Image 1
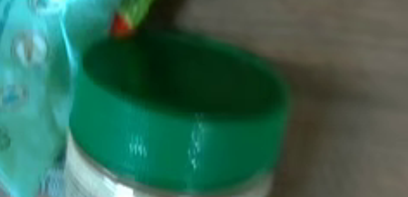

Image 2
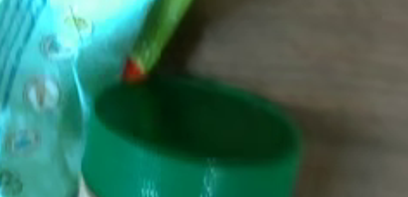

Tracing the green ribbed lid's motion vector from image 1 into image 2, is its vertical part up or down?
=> Down
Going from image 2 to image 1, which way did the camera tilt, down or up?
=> Down
